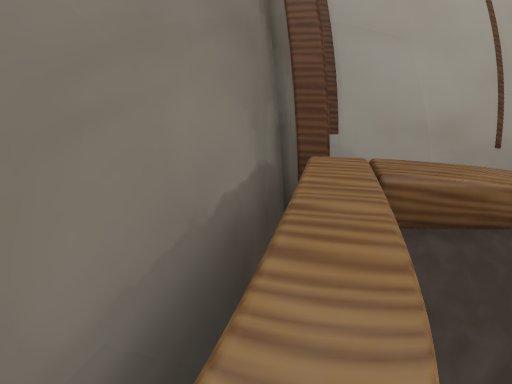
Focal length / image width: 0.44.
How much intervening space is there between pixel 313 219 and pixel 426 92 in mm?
669

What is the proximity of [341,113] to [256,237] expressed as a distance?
46.0 centimetres

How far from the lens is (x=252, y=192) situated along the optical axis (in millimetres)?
517

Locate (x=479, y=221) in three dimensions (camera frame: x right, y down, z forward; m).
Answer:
(0.385, 0.051, 0.247)

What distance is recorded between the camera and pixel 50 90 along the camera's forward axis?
0.10 metres

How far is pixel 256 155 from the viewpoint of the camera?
0.53 meters

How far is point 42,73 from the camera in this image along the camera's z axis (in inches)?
3.66

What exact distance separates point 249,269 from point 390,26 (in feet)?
2.70

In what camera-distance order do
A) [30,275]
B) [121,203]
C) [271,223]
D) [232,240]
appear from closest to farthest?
[30,275] < [121,203] < [232,240] < [271,223]

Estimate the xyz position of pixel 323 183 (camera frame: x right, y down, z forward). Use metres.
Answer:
(0.088, -0.011, 0.284)

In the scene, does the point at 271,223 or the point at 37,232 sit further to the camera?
the point at 271,223

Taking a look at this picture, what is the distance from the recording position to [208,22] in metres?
0.29

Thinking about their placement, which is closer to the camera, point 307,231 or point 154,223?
point 307,231

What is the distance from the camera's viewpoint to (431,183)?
0.27 m

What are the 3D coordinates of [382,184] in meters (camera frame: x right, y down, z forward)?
(0.187, -0.011, 0.296)

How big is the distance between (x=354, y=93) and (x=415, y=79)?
217 millimetres

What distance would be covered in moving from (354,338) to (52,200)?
21.2cm

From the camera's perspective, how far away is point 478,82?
0.42 m

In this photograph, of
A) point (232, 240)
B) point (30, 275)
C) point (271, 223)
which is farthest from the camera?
point (271, 223)

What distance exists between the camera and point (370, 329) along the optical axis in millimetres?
89

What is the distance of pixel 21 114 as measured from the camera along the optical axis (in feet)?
0.28

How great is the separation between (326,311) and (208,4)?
0.43 m
